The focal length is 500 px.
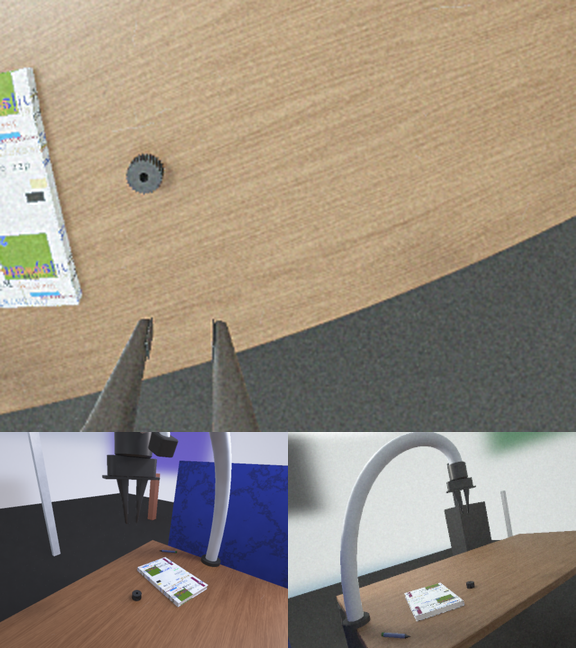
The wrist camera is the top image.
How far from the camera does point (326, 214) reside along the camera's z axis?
0.487m

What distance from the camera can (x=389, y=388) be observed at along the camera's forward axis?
1.542m

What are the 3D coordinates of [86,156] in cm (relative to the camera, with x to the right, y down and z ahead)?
(-18.4, -5.4, 42.9)

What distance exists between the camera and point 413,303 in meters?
1.408

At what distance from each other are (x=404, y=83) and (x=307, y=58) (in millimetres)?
95

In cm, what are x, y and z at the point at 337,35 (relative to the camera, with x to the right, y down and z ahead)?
(4.6, -15.6, 41.7)

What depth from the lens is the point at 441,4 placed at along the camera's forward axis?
41.7 cm

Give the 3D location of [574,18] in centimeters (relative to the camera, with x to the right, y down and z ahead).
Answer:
(30.5, -19.7, 43.8)

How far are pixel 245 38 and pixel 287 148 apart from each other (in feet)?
0.348

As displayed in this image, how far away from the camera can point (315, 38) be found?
1.365 feet

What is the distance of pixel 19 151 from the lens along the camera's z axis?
0.400 metres

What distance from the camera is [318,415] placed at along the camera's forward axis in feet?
5.088

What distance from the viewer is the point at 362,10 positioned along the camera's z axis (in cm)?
41.1

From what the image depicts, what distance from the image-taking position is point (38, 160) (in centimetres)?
40.6
